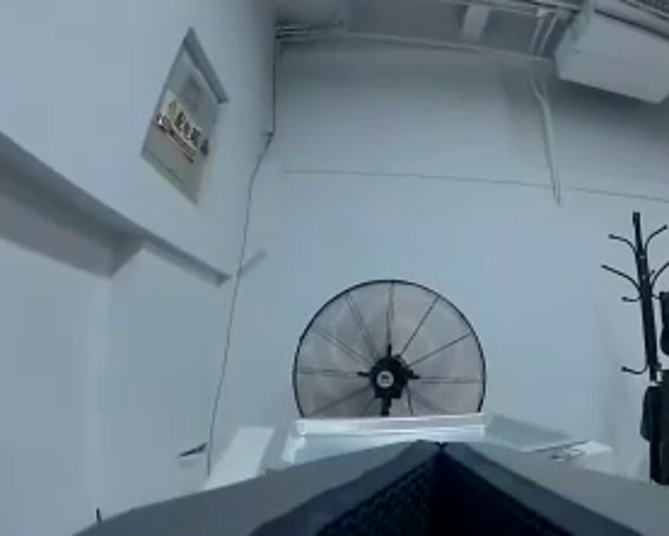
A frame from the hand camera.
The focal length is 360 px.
What's the camera depth reading for point (295, 136) (feet)? Roughly is fine. Number only.
Answer: 7
Give me the depth of point (653, 102). I need it in feet. Roughly is fine. Number only.
Answer: 6
What's the camera depth reading for point (218, 78) (feet)? Roughly is fine. Number only.
Answer: 5
Distance of point (368, 307) from the lens (feet)? Roughly is fine. Number only.
Answer: 5
